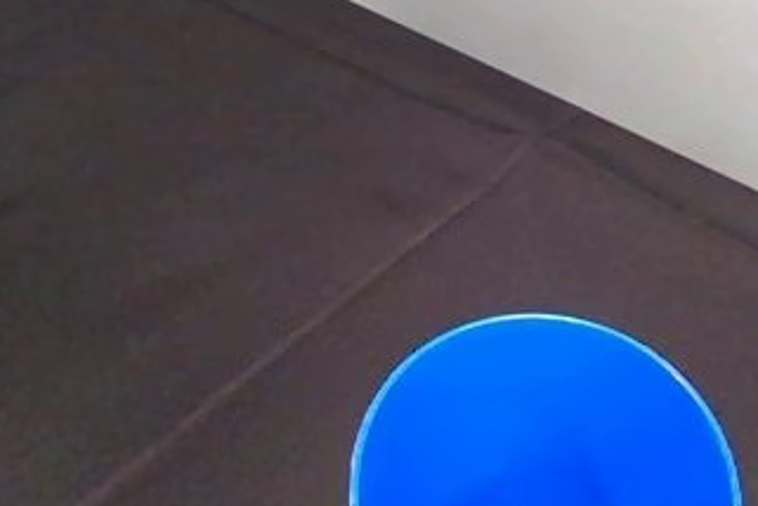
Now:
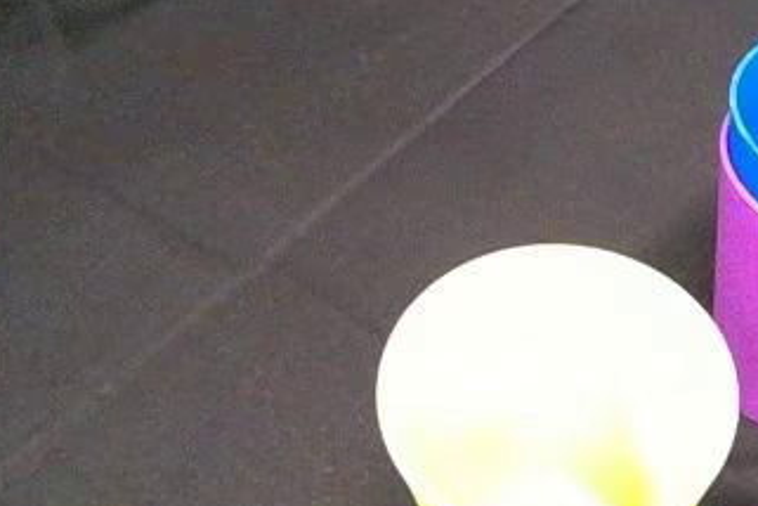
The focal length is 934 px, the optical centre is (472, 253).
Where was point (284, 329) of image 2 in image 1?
out of view
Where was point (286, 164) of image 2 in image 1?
[19, 474]
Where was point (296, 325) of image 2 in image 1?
out of view
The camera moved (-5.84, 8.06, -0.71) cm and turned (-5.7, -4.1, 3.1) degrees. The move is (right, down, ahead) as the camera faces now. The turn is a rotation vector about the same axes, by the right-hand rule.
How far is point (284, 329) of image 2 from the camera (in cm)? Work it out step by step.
Same point in image 1: out of view, so can't triangulate
Estimated depth ≈ 28.0 cm
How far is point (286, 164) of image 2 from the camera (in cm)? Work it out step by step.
Same point in image 1: (19, 474)
Lens distortion: small
With the camera's turn undone = (19, 474) rotated by (5.7, 4.1, -3.1) degrees = (116, 394)
Shift in y = 394 − 164 = 230 px
Pixels from centre = 394 − 253 = 141 px
Depth = (focal length × move down − pixels from centre × move ahead) ÷ shift = (934 × 8.06 − 141 × (-0.71)) ÷ 230 = (7528.04 − (-100.11)) ÷ 230 = 7628.15 ÷ 230 = 33.2 cm
